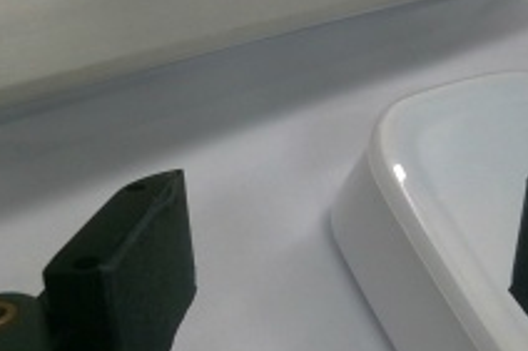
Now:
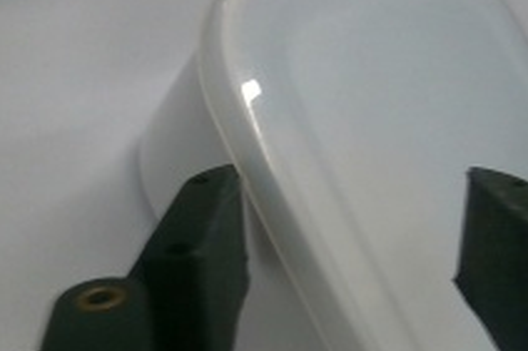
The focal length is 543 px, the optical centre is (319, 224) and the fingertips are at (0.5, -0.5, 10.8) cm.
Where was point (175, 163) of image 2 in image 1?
[356, 221]
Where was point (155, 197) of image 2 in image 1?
[346, 248]
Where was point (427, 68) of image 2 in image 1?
[514, 148]
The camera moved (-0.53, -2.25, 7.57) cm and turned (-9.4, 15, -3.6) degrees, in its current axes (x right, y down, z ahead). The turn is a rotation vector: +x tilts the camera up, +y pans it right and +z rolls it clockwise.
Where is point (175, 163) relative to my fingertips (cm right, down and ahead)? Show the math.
Same point in image 1: (356, 221)
Lens distortion: small
Corrected for the turn = (356, 221) rotated by (9.4, -15, 3.6) degrees = (215, 128)
Parallax in x = 215 - 175 = 40 px
Pixels from centre = 215 - 319 = -104 px
Depth = (focal length × move right - pixels from centre × move ahead) / parallax = (543 × (-0.53) - (-104) × 7.57) / 40 = (-287.79 - (-787.28)) / 40 = 499.49 / 40 = 12.5 cm
Right of the camera = (x - centre x) × depth / focal length = (175 - 319) × 12.5 / 543 = -3.3 cm
Down from the camera = (y - centre y) × depth / focal length = (163 - 224) × 12.5 / 543 = -1.4 cm
Offset = (right, down, depth) - fingertips = (-3.3, -1.4, 12.5) - (0.5, -0.5, 10.8) = (-3.8, -0.9, 1.7) cm
Between the fingers? no
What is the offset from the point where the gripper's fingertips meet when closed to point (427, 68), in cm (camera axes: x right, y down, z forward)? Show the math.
Same point in image 1: (514, 148)
Lens distortion: small
Corrected for the turn = (514, 148) rotated by (9.4, -15, 3.6) degrees = (375, 69)
Parallax in x = 375 - 427 = -52 px
Pixels from centre = 375 - 319 = 56 px
Depth = (focal length × move right - pixels from centre × move ahead) / parallax = (543 × (-0.53) - 56 × 7.57) / (-52) = (-287.79 - 423.92) / (-52) = -711.71 / (-52) = 13.7 cm
Right of the camera = (x - centre x) × depth / focal length = (427 - 319) × 13.7 / 543 = 2.7 cm
Down from the camera = (y - centre y) × depth / focal length = (68 - 224) × 13.7 / 543 = -3.9 cm
Offset = (right, down, depth) - fingertips = (2.7, -3.9, 13.7) - (0.5, -0.5, 10.8) = (2.2, -3.4, 2.9) cm
Between the fingers? no
